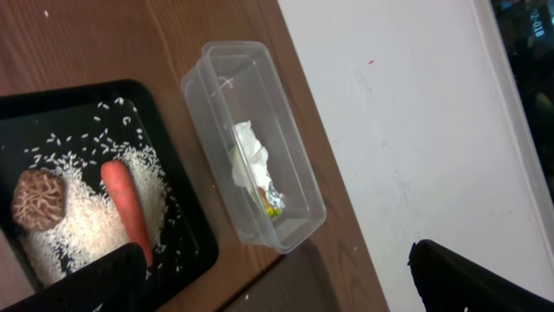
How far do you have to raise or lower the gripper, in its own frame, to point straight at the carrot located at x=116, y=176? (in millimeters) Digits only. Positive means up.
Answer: -97
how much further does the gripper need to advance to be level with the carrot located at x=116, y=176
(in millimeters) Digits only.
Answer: 219
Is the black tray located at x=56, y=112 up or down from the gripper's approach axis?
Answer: down
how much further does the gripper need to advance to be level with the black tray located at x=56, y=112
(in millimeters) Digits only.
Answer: 246
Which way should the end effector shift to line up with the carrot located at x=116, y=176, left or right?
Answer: left
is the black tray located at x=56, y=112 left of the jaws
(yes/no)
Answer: yes
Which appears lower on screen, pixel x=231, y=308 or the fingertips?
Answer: pixel x=231, y=308
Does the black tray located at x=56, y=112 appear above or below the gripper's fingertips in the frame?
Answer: above
